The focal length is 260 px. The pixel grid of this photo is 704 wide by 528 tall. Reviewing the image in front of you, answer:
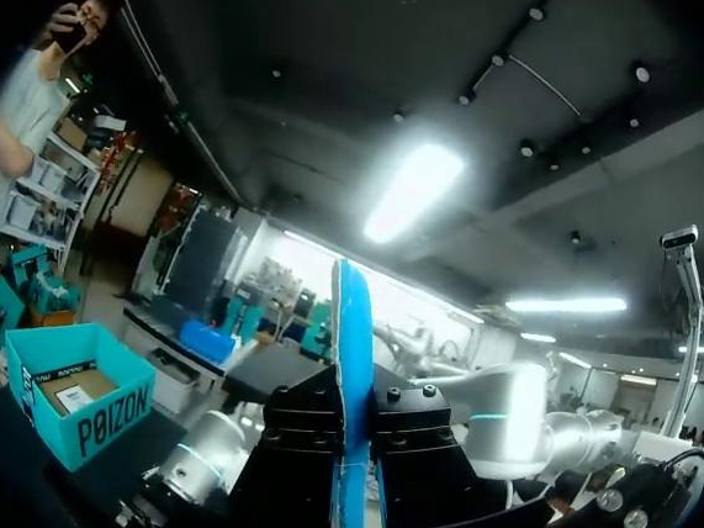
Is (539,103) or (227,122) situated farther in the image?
(227,122)

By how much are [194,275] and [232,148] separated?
3.247 m

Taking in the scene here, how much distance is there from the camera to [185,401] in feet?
4.306

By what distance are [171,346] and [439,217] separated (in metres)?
3.649

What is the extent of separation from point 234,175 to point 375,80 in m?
3.718

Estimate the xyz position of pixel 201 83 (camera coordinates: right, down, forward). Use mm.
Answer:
(-1877, -2262, 2233)

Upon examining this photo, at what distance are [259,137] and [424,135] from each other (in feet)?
9.636

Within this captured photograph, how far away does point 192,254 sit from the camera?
1592 mm

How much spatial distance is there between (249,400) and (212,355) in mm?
349

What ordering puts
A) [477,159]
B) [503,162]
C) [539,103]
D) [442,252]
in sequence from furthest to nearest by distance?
[442,252], [477,159], [503,162], [539,103]

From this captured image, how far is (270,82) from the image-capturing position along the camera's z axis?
2473 mm

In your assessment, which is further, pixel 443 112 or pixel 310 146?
pixel 310 146

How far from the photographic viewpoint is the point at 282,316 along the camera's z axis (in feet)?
20.348

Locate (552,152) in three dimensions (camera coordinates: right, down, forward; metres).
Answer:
(1.862, -1.075, 1.723)

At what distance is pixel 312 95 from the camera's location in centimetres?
254.5

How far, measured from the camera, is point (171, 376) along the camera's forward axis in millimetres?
1275

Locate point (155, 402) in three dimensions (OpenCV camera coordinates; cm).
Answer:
(-135.3, 92.4, 120.2)

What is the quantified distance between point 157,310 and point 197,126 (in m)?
3.125

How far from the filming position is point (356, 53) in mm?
1811

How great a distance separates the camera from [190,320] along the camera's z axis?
4.528ft

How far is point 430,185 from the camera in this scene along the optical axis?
2.127 meters

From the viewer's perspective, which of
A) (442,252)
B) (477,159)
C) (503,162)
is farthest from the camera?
(442,252)

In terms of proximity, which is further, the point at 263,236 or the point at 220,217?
the point at 263,236
